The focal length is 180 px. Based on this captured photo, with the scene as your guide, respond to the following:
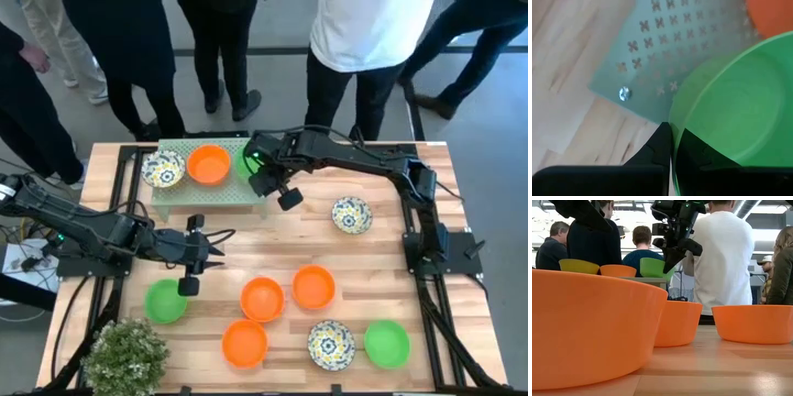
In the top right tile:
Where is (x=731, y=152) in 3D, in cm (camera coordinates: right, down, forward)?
(5.7, 4.5, 14.7)

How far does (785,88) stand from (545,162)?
279 millimetres

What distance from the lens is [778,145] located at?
0.144m

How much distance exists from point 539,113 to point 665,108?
0.178 m

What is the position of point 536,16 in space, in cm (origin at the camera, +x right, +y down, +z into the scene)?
(-14.9, -9.6, 20.0)

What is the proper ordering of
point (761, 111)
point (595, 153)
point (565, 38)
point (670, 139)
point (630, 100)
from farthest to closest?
point (595, 153) → point (565, 38) → point (761, 111) → point (630, 100) → point (670, 139)

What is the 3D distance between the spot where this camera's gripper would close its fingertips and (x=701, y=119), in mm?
32

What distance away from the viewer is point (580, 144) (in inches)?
9.39

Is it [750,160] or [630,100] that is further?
[750,160]

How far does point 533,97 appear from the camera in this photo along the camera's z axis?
209 millimetres

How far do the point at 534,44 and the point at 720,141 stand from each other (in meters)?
0.230

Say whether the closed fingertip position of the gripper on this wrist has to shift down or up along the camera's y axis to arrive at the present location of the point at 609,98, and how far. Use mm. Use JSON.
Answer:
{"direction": "up", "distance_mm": 19}

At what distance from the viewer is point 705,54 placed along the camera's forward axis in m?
0.139

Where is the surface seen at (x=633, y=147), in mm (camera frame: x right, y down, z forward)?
(-45, 76, 270)

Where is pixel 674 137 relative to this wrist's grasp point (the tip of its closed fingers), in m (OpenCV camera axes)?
(0.001, 0.000, -0.021)

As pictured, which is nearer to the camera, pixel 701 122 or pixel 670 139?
pixel 670 139

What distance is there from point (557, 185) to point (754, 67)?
130 mm

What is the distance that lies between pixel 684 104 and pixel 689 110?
0.012 meters

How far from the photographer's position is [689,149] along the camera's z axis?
0.072m

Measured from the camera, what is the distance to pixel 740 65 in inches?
4.77

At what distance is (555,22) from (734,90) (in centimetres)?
21.7

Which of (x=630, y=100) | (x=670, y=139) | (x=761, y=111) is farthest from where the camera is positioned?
(x=761, y=111)

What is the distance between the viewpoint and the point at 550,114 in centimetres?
21.9

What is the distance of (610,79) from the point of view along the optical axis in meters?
0.113

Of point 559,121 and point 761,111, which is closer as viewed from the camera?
point 761,111

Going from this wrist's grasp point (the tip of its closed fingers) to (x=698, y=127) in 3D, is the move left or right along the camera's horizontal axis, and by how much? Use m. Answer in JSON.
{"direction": "right", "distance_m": 0.021}

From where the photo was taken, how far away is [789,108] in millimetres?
142
